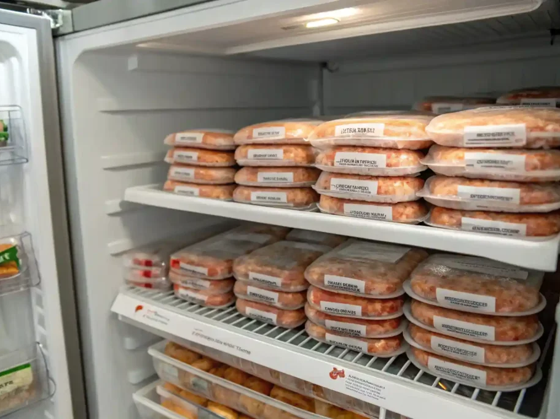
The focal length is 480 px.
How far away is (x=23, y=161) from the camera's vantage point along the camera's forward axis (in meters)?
1.07

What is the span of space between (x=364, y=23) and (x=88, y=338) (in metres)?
1.00

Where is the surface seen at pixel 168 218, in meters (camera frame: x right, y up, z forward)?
(-0.34, -0.03, 1.45)

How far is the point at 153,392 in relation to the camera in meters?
1.38

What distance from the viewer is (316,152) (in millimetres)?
1029

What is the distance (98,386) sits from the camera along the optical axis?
4.12ft

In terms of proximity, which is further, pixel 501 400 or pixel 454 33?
pixel 454 33

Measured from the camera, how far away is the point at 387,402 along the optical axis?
826mm

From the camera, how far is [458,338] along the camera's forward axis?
83 cm

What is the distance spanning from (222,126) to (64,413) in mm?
894

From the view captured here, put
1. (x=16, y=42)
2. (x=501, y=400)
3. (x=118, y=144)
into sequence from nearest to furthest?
(x=501, y=400) < (x=16, y=42) < (x=118, y=144)

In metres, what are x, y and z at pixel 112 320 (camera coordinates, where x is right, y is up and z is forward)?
(-0.44, -0.29, 1.27)

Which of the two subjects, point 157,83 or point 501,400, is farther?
point 157,83

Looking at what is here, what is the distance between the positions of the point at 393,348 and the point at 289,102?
0.99 m

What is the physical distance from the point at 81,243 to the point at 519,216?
968 mm

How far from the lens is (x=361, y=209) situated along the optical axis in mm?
866

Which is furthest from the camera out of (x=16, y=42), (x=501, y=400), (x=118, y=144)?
(x=118, y=144)

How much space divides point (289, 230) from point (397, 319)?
0.52 metres

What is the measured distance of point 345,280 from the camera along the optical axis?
0.94 m

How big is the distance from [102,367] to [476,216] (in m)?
1.01

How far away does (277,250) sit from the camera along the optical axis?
3.91 ft

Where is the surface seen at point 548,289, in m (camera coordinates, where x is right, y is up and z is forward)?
(0.57, -0.17, 1.04)

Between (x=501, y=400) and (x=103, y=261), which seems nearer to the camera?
(x=501, y=400)
